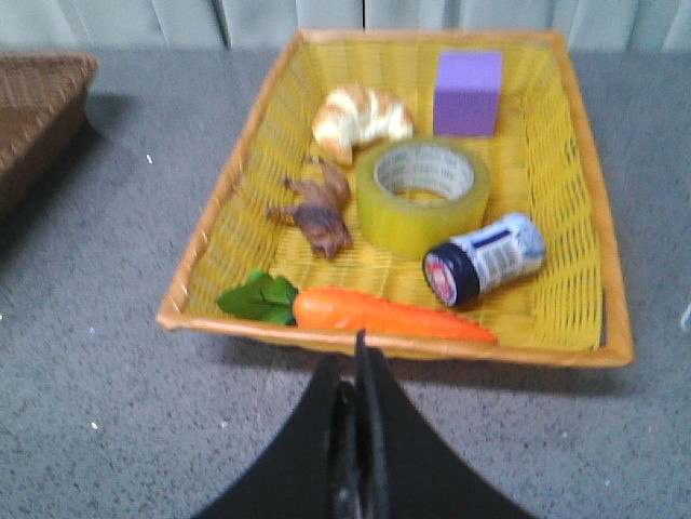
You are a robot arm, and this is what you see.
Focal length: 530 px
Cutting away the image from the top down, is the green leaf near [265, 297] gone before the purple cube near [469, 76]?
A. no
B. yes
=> A
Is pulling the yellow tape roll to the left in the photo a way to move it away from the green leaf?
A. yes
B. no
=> B
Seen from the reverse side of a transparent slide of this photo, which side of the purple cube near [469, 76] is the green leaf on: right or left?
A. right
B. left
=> A
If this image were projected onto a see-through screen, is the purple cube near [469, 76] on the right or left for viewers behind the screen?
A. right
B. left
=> B
